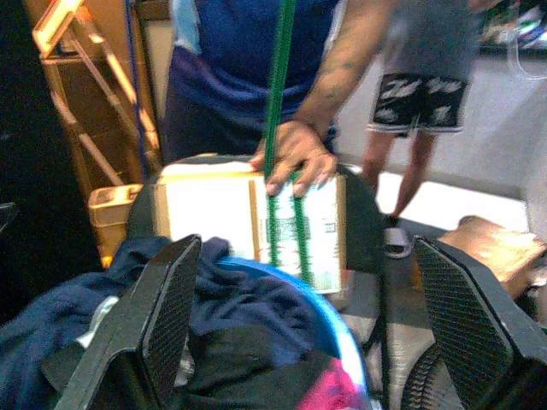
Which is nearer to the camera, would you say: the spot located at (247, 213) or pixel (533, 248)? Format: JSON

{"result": "spot located at (247, 213)"}

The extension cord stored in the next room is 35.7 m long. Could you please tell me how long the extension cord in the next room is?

The extension cord in the next room is 35.7 m long.

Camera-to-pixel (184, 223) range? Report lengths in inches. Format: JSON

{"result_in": 16.2}

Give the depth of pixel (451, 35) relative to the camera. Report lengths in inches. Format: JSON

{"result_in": 38.1}

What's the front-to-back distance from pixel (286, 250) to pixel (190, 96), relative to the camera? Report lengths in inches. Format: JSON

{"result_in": 9.2}

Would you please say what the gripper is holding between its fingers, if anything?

The gripper does not appear to be holding anything between its open fingers.

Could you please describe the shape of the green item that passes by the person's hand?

It is long, narrow and strip-like.

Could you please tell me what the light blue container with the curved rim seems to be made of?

It seems to be plastic.

